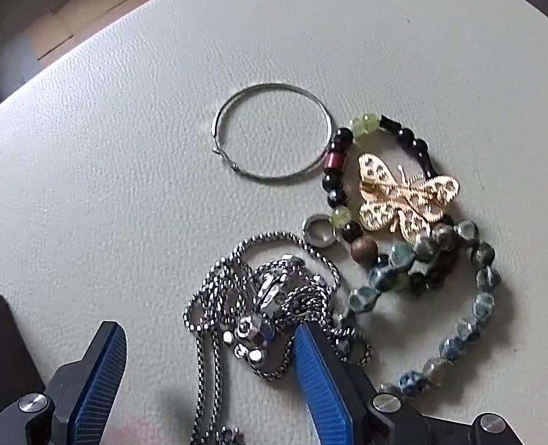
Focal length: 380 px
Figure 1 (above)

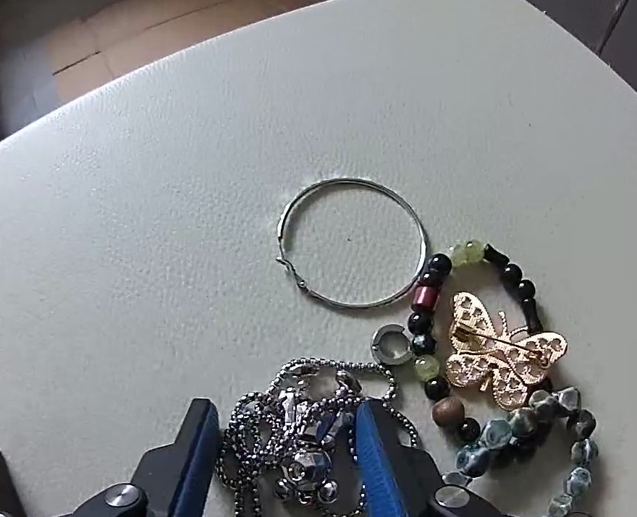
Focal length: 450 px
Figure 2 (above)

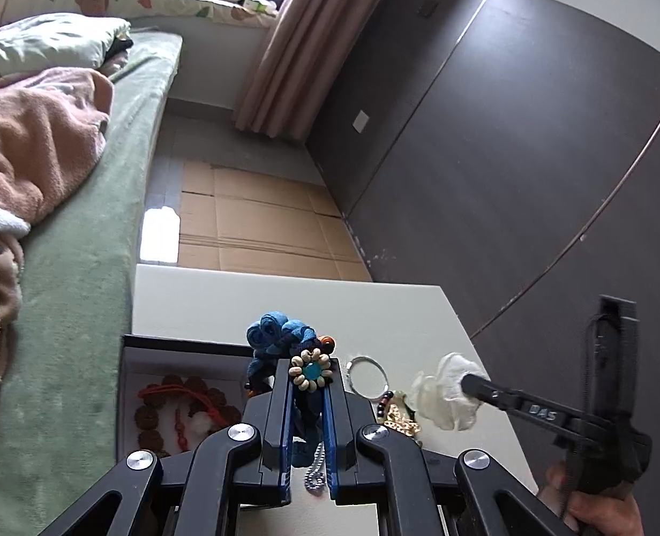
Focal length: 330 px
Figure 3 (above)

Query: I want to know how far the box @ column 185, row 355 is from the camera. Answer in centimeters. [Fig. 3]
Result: The depth is 21.0 centimetres.
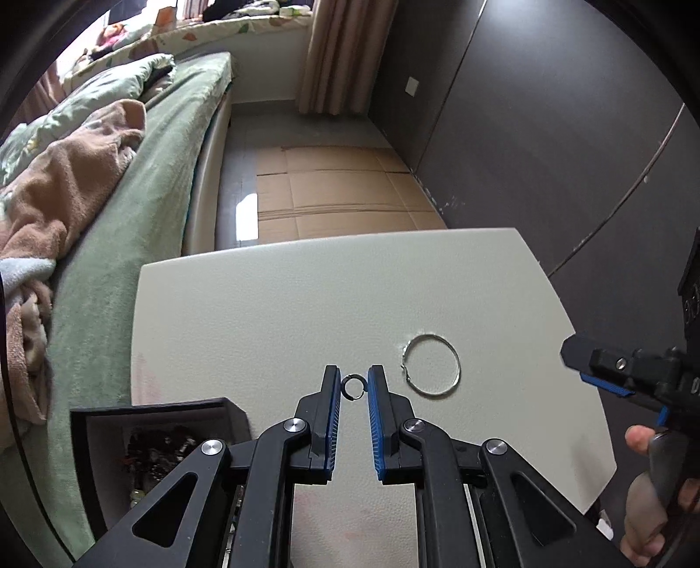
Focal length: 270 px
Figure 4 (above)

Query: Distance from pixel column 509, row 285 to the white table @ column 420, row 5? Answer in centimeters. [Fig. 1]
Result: Somewhere around 15.8 centimetres.
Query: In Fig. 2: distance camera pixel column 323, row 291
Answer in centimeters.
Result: I'd say 14.1 centimetres.
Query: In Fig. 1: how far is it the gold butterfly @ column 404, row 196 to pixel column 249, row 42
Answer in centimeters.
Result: ~10.9 centimetres
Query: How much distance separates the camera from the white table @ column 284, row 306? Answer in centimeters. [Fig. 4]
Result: 19.9 centimetres, roughly.
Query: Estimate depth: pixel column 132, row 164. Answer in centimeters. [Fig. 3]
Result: 40.1 centimetres.
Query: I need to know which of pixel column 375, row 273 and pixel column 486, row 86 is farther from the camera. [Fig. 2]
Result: Pixel column 486, row 86 is deeper.
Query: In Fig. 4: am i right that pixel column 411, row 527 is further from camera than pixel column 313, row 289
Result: no
